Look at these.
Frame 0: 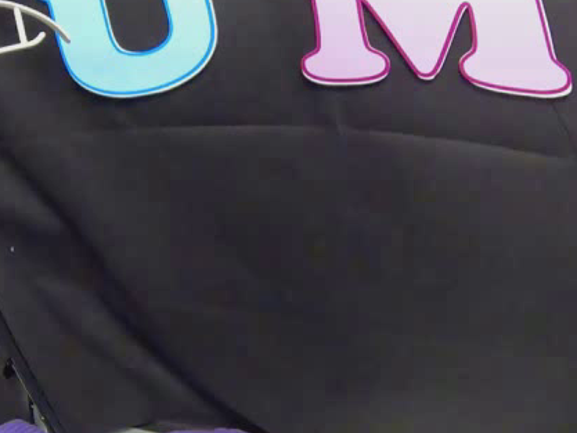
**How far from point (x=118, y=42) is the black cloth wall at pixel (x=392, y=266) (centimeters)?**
55.3 centimeters

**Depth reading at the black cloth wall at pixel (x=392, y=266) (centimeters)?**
63.9 centimeters

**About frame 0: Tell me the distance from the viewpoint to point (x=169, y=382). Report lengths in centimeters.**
101.0 centimeters

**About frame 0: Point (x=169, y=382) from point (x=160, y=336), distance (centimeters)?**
23.0 centimeters

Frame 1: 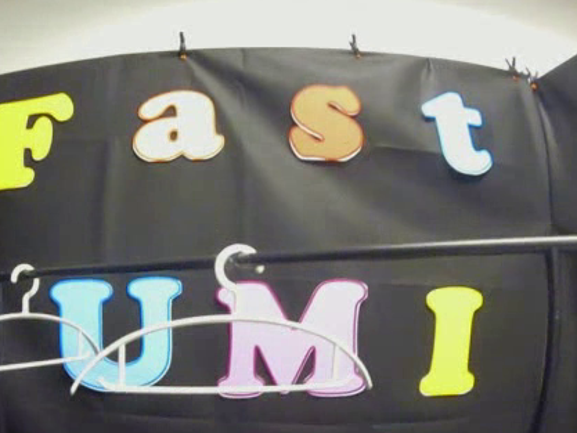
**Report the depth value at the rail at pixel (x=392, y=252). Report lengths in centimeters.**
47.7 centimeters

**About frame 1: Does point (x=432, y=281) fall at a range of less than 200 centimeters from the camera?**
yes

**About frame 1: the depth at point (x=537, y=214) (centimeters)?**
113.0 centimeters

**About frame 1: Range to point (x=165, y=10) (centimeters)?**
161.0 centimeters

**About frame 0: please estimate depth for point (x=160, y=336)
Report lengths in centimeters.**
87.4 centimeters

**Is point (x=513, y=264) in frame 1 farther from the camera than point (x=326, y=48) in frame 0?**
yes

